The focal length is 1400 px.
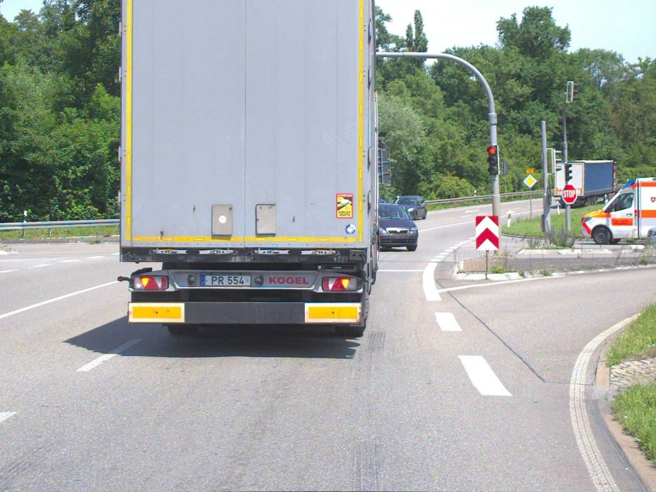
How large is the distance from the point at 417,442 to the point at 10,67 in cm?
5958

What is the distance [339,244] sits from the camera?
1399 centimetres

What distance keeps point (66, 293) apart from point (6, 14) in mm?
43603

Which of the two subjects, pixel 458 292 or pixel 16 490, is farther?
pixel 458 292

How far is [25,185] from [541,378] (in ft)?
191

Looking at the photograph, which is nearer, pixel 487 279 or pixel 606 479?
pixel 606 479

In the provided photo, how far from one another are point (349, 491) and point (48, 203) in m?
64.0

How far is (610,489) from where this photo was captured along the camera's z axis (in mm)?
7957

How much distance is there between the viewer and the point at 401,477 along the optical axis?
8365 mm

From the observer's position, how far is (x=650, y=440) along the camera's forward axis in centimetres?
945

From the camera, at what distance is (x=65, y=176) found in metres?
70.1

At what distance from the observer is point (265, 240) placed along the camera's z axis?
1405 centimetres

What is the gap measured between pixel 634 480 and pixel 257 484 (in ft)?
7.25

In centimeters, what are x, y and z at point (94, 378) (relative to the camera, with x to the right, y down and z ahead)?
(-212, 119, 1276)

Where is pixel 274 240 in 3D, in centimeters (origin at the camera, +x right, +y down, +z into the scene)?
(-54, -6, 1405)

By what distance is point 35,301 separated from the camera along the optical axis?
23.1 meters

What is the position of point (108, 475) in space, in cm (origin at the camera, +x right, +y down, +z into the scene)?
(-129, 134, 825)

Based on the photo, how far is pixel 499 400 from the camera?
38.2ft

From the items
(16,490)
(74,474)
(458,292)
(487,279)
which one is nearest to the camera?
(16,490)

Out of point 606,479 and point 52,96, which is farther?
point 52,96

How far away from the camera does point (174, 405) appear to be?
439 inches

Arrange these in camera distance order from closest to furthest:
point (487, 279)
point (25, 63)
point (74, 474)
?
point (74, 474), point (487, 279), point (25, 63)

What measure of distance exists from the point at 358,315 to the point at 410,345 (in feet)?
7.27
